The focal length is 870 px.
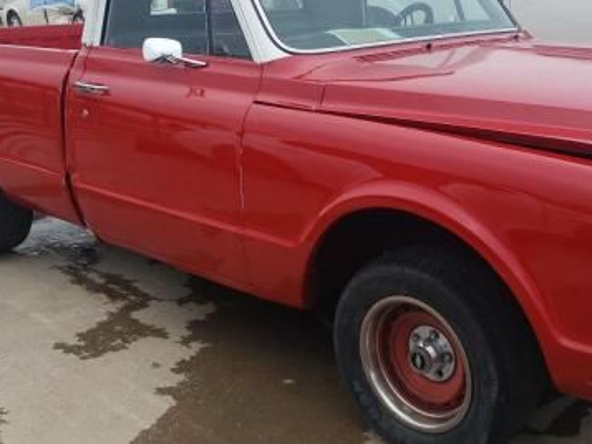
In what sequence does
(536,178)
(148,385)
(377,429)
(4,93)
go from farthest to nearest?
1. (4,93)
2. (148,385)
3. (377,429)
4. (536,178)

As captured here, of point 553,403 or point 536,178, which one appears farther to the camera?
point 553,403

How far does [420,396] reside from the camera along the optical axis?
9.96 feet

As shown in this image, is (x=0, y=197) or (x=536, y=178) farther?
(x=0, y=197)

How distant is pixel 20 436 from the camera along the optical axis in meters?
3.32

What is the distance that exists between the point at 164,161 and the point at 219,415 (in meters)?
1.00

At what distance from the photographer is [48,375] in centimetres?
377

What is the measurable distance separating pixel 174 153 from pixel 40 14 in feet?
51.3

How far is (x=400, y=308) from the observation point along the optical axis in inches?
116

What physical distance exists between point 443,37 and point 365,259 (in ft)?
3.79

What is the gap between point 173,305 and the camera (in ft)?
14.4

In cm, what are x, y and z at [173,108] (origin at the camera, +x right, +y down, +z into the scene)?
(-48, -45, 344)

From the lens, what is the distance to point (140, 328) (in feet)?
13.6

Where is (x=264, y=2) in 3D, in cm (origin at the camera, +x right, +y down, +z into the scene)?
(-12, -85, 335)

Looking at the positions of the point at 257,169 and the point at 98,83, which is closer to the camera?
the point at 257,169

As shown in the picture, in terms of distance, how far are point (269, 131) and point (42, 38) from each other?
3.20 m

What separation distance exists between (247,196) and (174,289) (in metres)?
1.55

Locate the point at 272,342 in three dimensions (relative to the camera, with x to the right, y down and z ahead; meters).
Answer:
(-0.10, 0.53, 3.97)

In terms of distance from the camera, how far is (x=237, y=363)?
378 centimetres

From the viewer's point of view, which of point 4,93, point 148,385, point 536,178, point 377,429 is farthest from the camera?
point 4,93

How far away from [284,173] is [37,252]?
107 inches

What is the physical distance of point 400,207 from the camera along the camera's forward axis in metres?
2.66

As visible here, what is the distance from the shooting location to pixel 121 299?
4519mm
